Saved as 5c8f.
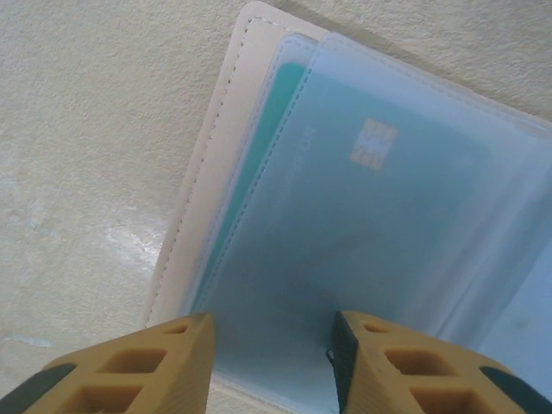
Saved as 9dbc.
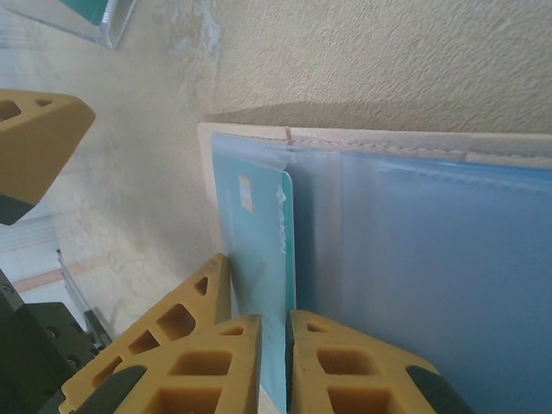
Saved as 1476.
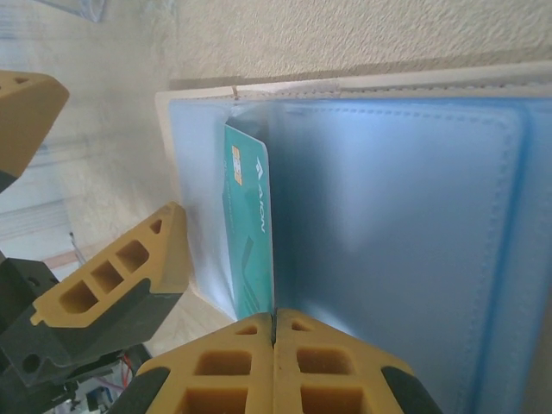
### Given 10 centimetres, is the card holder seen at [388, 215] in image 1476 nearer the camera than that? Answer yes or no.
Yes.

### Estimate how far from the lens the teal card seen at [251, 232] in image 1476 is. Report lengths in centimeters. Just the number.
10.6

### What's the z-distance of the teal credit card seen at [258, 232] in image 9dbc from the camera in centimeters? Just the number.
11.0

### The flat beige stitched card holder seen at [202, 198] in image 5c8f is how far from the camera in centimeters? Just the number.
9.7

